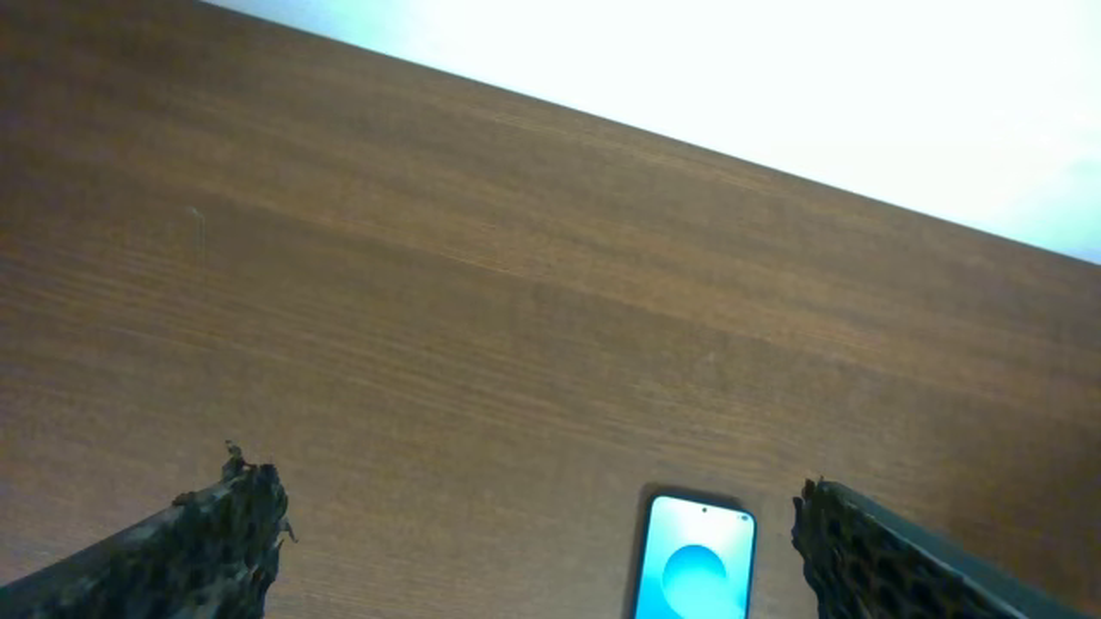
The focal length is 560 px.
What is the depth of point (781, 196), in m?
0.462
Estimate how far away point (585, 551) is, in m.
0.367
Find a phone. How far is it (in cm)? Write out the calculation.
Pixel: (694, 569)
Opposite edges: (638, 552), (753, 564)
Span in the image = √((753 - 638)² + (564 - 552)²) = 116 px
Real span ≈ 7.8 cm
Depth = focal length · real span / span in the image = 560 · 7.8 / 116 = 37.7 cm
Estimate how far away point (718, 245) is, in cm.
44.1
